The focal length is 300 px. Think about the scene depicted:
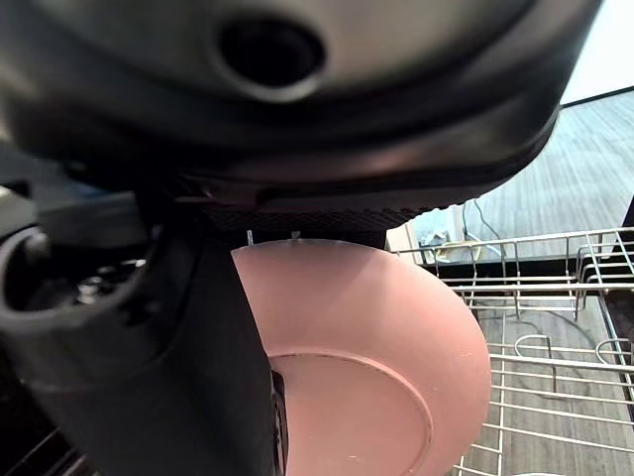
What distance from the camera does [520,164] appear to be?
67 mm

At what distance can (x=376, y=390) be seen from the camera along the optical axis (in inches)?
5.11

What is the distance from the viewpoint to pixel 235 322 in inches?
2.95

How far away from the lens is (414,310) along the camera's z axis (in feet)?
0.418

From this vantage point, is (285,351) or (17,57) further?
(285,351)

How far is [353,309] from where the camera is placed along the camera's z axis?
4.83 inches

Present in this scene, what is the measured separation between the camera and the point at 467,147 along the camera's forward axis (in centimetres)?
6.2

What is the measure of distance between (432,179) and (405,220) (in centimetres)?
3.7

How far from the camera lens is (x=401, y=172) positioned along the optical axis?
2.51 inches

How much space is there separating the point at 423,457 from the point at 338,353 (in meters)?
0.073

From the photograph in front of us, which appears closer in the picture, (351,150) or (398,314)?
(351,150)

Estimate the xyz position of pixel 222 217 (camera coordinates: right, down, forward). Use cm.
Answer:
(-2.7, -0.9, 8.6)

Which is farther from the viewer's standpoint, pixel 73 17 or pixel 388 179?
pixel 388 179

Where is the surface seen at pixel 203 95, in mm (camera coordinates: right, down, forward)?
(-19, -26, 50)

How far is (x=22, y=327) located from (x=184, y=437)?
0.134 feet

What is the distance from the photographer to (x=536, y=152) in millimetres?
68

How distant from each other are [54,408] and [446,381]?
0.442ft
